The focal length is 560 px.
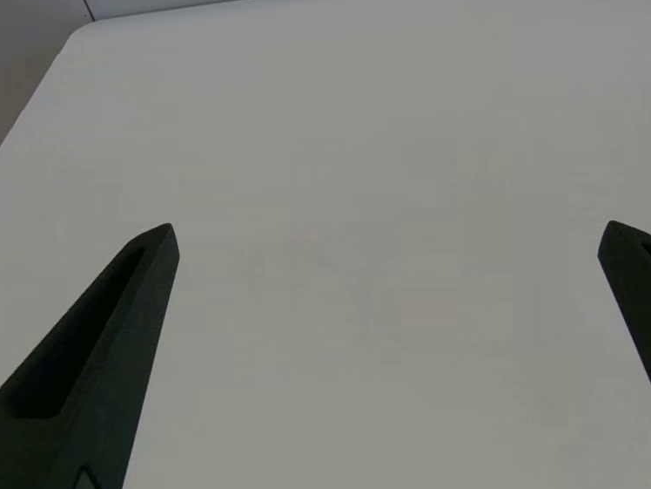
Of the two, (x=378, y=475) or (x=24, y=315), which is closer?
(x=378, y=475)

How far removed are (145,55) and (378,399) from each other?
40.9cm

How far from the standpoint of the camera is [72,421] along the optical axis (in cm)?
7.3

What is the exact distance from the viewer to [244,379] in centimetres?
26.9

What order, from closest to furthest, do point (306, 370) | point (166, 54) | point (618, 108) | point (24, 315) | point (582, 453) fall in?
point (582, 453) < point (306, 370) < point (24, 315) < point (618, 108) < point (166, 54)

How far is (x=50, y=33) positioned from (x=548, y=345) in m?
0.58

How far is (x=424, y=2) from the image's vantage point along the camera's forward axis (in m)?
0.52

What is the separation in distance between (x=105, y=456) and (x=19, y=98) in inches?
26.75

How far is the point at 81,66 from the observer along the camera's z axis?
0.53 metres

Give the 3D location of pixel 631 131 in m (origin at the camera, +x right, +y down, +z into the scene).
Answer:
(0.195, -0.072, 0.349)

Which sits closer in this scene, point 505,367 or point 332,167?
point 505,367

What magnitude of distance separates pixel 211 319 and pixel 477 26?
33.9 centimetres

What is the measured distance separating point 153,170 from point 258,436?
222mm

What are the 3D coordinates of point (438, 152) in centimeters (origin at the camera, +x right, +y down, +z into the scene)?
(7.4, -6.0, 36.3)

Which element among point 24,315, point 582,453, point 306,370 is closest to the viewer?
point 582,453

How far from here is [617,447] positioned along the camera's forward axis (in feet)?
0.71

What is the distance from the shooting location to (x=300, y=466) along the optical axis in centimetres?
23.5

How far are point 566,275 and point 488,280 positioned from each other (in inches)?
1.54

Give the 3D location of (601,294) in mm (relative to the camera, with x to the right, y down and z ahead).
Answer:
(137, 25, 269)

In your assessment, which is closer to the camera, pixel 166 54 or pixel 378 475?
pixel 378 475

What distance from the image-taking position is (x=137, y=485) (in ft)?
0.79

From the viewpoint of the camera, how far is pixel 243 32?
526 mm

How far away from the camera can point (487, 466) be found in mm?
221
